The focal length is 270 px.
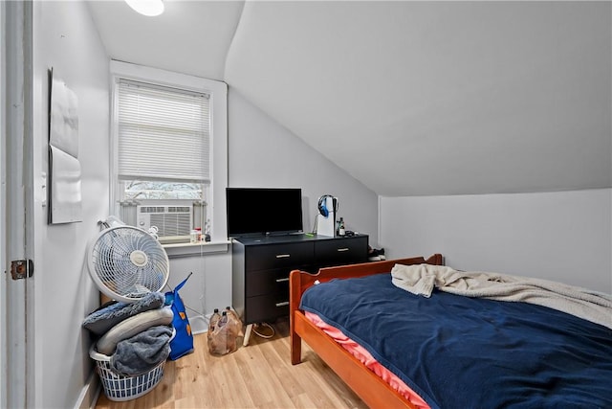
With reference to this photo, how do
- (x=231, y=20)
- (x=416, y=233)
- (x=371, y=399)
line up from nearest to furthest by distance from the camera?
(x=371, y=399) → (x=231, y=20) → (x=416, y=233)

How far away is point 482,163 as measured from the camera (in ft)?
6.39

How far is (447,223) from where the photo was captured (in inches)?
105

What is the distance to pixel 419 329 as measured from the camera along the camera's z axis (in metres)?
1.21

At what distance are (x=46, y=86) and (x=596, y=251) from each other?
9.82ft

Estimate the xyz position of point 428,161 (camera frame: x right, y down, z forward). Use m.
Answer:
(1.00, -0.35, 2.23)

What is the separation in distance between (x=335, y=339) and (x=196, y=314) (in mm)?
1557

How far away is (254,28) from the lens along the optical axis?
1786 millimetres

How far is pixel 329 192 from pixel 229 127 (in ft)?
4.17

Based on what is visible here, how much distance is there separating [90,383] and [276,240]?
4.83 feet

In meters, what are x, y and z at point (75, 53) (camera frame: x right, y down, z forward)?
(-1.22, -0.80, 1.45)

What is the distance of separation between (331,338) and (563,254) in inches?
66.4

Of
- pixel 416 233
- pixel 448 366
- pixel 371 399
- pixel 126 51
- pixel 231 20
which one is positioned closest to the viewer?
pixel 448 366

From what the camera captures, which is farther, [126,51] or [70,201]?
[126,51]

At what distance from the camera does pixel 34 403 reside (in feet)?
3.01

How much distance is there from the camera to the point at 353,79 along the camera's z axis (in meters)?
1.82

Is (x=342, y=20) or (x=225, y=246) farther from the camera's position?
(x=225, y=246)

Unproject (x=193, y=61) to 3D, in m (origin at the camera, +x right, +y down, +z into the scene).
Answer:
(-0.94, -1.20, 2.30)

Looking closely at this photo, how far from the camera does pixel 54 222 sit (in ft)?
3.60

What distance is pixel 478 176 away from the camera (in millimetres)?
2113

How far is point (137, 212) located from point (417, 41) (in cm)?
239

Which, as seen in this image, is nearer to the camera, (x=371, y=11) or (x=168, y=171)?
(x=371, y=11)

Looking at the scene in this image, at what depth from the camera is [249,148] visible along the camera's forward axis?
9.01ft
